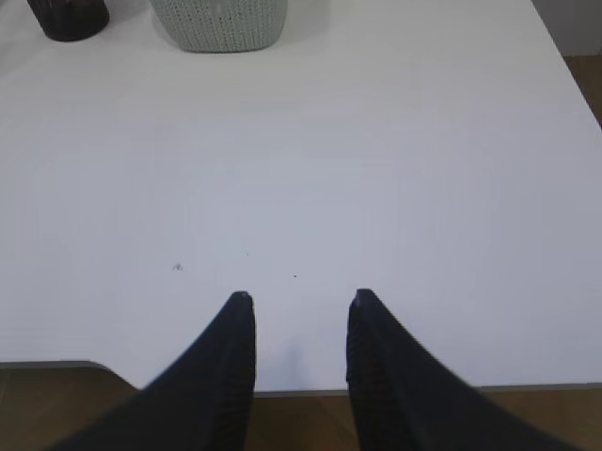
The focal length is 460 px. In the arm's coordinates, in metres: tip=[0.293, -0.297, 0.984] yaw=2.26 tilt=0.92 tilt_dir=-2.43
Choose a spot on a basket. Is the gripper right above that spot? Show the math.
Basket: at (217, 23)
Going straight down, the gripper lands at: (303, 399)
Offset right in the image ≈ -0.083 m
Offset up in the image ≈ 0.365 m
Image right, in the arm's axes = (cos(yaw), sin(yaw)) = (cos(2.26), sin(2.26)) = (-0.636, 0.772)
Image up, in the arm's axes = (-sin(yaw), cos(yaw)) = (-0.772, -0.636)
Move = offset right × image right + offset up × image up = -0.083 × (-0.636, 0.772) + 0.365 × (-0.772, -0.636) = (-0.229, -0.296) m
Goal = tip + move = (0.293, -0.297) + (-0.229, -0.296) = (0.064, -0.593) m
Length of the move = √((-0.229)² + (-0.296)²) = 0.374 m
Lined up (within 0.02 m)? 0.374 ≥ 0.02, so no
